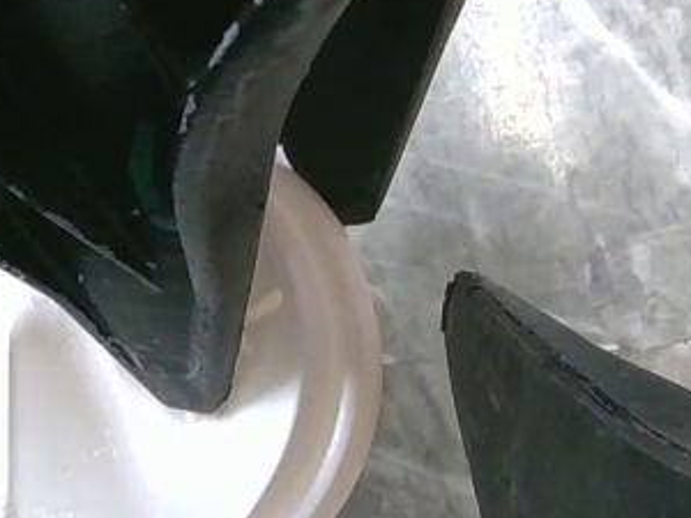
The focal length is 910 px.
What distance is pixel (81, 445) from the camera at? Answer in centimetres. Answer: 15.2 cm.
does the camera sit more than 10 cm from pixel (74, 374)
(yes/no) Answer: Yes.
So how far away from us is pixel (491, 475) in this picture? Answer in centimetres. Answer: 12.9 cm.
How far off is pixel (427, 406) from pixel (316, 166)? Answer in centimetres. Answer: 12.2 cm.
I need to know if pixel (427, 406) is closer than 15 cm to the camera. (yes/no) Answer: No.
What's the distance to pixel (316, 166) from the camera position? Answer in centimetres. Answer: 16.5 cm.
